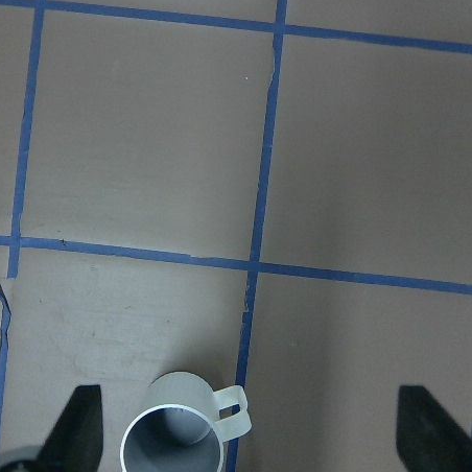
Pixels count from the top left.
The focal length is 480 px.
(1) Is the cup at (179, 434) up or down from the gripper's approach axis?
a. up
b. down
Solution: b
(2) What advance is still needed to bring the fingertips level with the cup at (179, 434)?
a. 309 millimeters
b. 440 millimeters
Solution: a
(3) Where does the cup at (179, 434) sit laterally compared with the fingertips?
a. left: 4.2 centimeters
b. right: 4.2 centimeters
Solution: a
